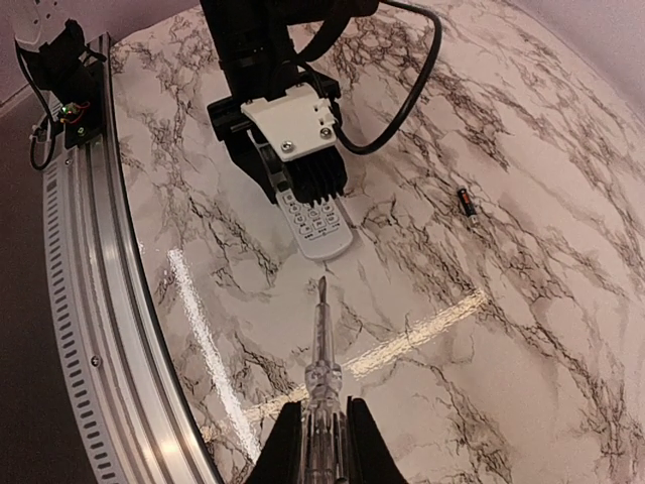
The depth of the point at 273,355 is 11 in.
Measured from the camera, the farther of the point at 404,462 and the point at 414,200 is the point at 414,200.
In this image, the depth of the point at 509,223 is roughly 12 in.
